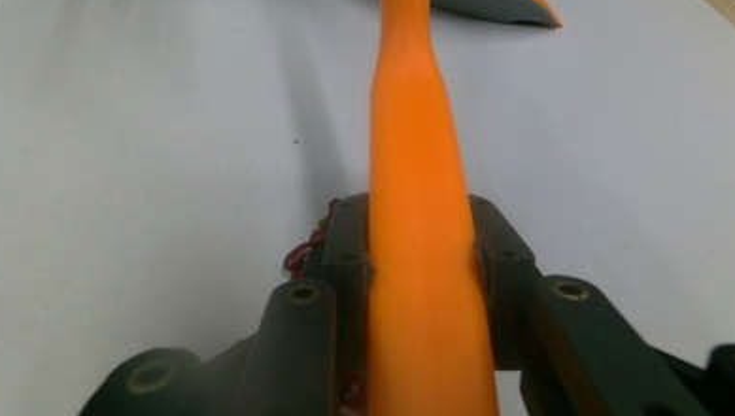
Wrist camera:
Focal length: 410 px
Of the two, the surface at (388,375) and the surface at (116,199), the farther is the surface at (116,199).
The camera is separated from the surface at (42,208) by 15.6 centimetres.
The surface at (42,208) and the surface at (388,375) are 15.6 centimetres apart.
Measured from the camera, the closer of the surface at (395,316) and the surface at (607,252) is the surface at (395,316).
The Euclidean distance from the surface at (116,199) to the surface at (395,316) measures 13.8 centimetres.
